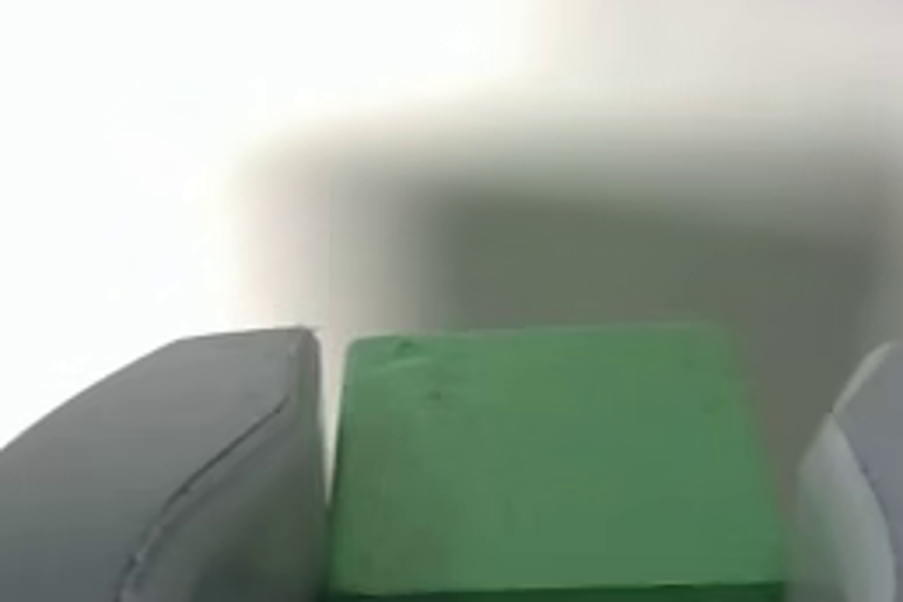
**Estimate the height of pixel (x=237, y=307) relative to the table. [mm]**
About 0 mm.

